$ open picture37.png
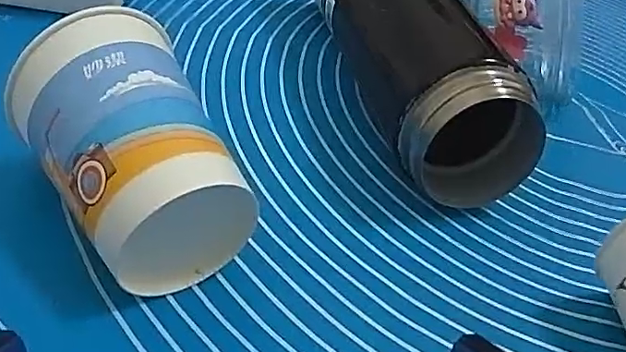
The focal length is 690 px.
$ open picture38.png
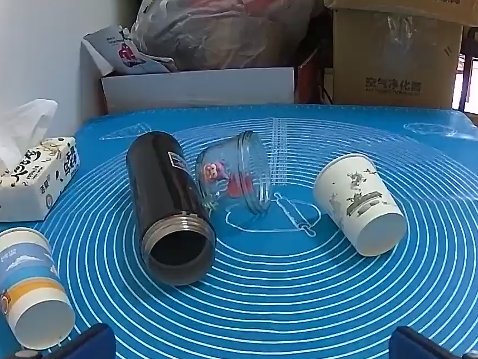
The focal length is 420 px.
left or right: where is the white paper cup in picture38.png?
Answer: right
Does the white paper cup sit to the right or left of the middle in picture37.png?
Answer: left
